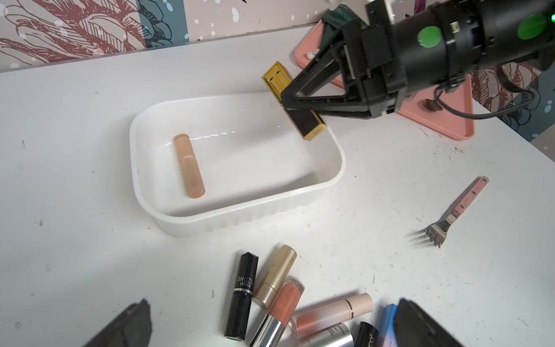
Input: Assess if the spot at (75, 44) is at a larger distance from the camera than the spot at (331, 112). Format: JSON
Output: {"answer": true}
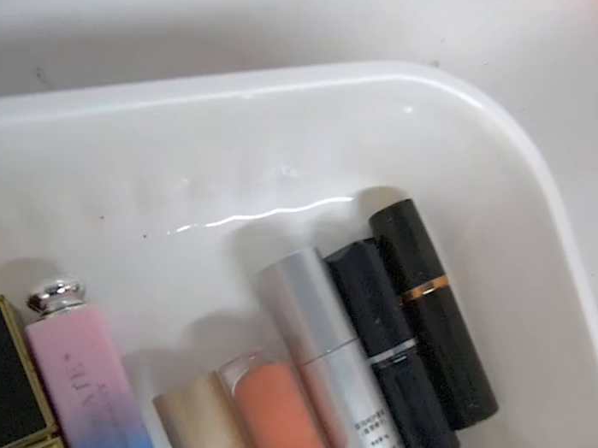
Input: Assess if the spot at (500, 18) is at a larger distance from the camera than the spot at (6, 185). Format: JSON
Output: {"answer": true}
